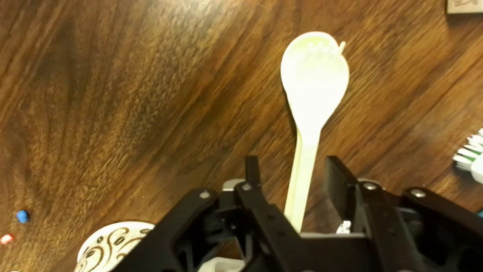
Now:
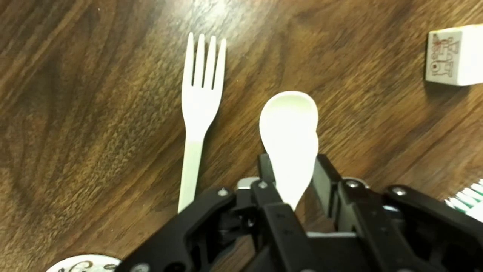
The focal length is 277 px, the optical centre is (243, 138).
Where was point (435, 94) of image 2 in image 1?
[457, 28]
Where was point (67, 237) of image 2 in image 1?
[101, 206]
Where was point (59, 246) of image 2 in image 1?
[94, 216]
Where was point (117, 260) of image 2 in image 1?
[152, 225]
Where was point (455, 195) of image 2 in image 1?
[477, 133]
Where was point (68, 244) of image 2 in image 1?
[103, 213]
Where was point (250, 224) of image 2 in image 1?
on the gripper
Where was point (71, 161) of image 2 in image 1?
[97, 131]
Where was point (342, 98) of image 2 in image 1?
[362, 41]
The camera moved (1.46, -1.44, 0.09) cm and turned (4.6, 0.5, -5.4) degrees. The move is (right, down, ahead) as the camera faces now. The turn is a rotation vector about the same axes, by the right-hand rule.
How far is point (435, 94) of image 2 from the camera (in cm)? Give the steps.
Match in image 1: (457, 28)
Lens distortion: small
With the camera's turn undone = (457, 28) rotated by (-4.6, -0.5, 5.4) degrees = (456, 73)
Parallax in x = 456 - 435 = 21 px
Pixels from centre = 456 - 243 = 213 px
Depth = (focal length * move right - pixels from centre * move ahead) / parallax = (277 * 1.46 - 213 * 0.09) / 21 = (404.42 - 19.17) / 21 = 385.25 / 21 = 18.3 cm
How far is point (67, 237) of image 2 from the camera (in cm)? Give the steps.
Match in image 1: (101, 206)
Lens distortion: small
With the camera's turn undone = (101, 206) rotated by (-4.6, -0.5, 5.4) degrees = (88, 216)
Parallax in x = 88 - 67 = 21 px
Pixels from centre = 88 - 243 = -155 px
Depth = (focal length * move right - pixels from centre * move ahead) / parallax = (277 * 1.46 - (-155) * 0.09) / 21 = (404.42 - (-13.95)) / 21 = 418.37 / 21 = 19.9 cm
